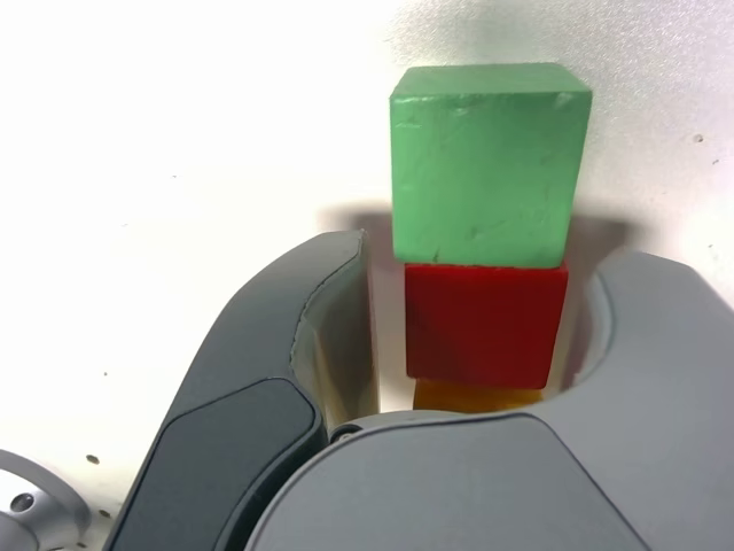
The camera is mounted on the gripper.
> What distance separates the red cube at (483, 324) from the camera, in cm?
11.5
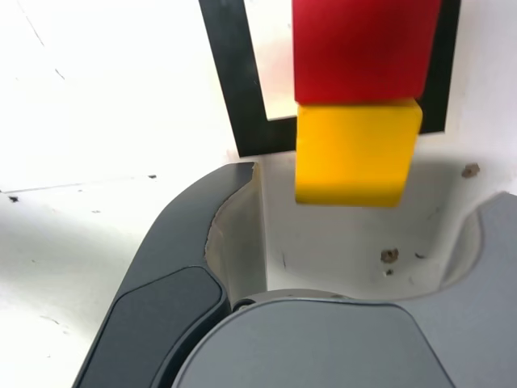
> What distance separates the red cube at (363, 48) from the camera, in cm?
9.2
